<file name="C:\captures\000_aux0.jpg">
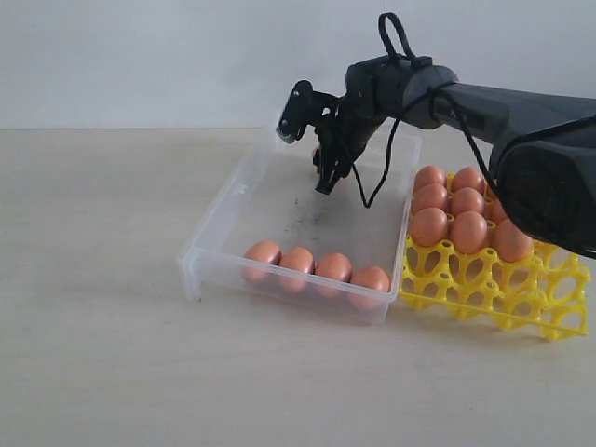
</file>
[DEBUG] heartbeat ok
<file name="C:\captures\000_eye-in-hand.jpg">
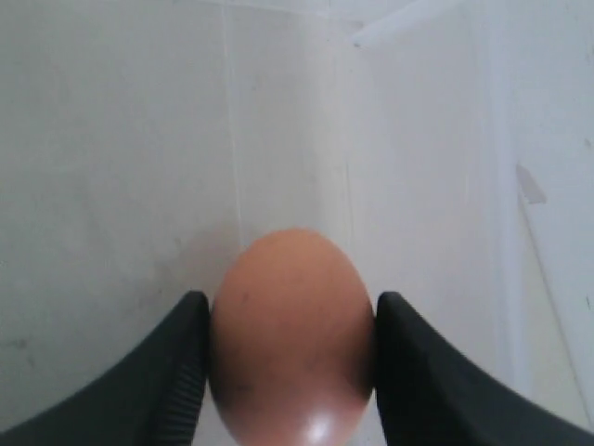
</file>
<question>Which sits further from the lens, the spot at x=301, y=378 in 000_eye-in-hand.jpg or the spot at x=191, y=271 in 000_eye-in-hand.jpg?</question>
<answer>spot at x=191, y=271 in 000_eye-in-hand.jpg</answer>
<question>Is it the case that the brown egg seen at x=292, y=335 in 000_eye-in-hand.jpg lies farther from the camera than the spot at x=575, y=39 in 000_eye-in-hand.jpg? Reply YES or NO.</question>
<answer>NO</answer>
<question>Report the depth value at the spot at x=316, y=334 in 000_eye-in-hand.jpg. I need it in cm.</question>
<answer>10.1</answer>
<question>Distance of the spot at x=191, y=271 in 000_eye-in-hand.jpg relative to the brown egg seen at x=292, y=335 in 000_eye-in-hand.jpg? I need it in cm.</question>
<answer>4.3</answer>
